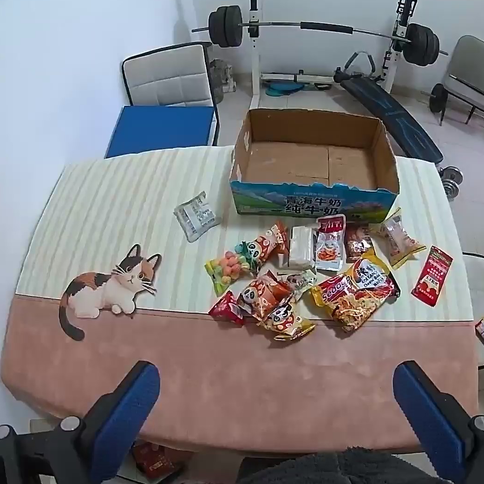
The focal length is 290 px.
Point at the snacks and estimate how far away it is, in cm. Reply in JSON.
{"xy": [300, 280], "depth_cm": 52.1}
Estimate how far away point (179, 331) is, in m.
0.52
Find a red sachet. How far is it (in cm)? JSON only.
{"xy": [432, 276], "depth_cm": 54.8}
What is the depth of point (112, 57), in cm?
78.8
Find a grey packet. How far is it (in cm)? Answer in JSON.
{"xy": [197, 216], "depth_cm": 59.4}
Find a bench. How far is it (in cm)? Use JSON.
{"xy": [226, 395], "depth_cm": 47.0}
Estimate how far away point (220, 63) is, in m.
1.70
